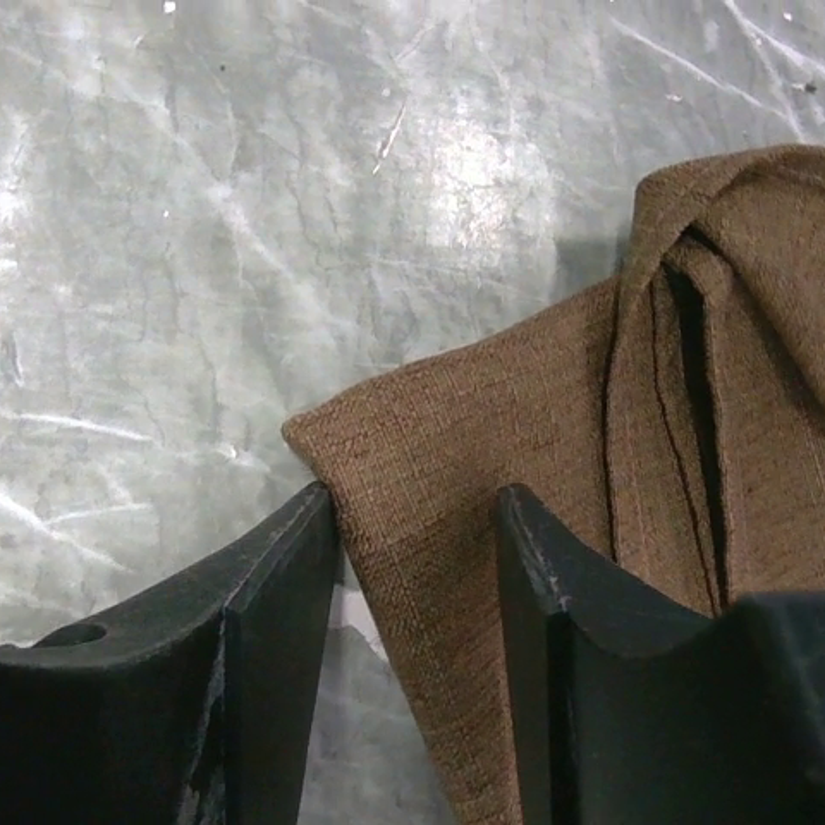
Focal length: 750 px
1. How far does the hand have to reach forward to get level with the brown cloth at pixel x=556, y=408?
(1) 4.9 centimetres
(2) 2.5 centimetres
2
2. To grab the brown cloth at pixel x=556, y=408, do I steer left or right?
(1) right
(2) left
1
